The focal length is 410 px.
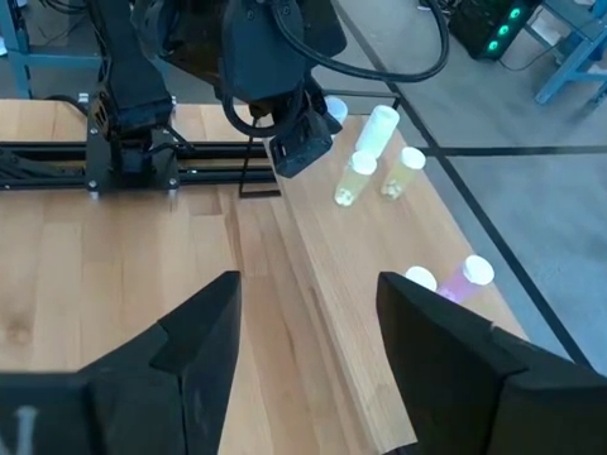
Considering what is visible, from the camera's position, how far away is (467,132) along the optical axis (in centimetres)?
257.6

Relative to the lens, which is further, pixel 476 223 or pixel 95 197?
pixel 476 223

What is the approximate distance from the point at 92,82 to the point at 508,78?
2927mm

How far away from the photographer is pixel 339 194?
1.495ft

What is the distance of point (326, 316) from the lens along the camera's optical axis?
1.235 ft

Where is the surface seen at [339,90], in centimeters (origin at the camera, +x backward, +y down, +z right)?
(-249.6, -83.4, 21.2)

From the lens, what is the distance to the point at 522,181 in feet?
7.90

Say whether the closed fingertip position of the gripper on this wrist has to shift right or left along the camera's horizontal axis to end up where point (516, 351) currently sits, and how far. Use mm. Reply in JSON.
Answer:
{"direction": "right", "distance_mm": 33}

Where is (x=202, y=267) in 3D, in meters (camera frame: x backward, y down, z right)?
(-0.529, 0.052, -0.133)

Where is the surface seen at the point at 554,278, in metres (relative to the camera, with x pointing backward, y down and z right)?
(-1.985, 0.237, 1.157)

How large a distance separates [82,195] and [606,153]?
3316 millimetres

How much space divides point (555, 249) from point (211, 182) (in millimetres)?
2046

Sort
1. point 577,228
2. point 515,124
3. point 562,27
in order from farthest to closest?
1. point 562,27
2. point 515,124
3. point 577,228

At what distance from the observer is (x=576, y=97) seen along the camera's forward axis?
329.6 cm

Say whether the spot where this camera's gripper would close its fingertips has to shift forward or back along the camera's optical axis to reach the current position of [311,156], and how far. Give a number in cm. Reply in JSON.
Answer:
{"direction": "forward", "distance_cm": 24.5}

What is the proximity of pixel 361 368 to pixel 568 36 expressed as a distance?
3.63m

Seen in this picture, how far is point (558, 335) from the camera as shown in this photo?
1773 millimetres

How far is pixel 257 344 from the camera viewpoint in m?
0.49

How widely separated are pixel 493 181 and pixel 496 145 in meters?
0.35

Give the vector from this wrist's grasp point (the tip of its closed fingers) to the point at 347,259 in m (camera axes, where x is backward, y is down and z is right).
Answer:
(-0.307, 0.015, 0.041)

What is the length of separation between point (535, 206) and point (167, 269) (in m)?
2.28

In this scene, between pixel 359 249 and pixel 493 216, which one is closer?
pixel 359 249

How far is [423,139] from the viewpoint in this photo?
2397 mm

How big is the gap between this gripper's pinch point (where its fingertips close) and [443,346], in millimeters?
42

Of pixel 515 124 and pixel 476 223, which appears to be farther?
pixel 515 124

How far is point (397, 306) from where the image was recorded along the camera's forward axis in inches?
3.69

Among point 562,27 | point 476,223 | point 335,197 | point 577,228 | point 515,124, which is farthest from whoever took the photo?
point 562,27
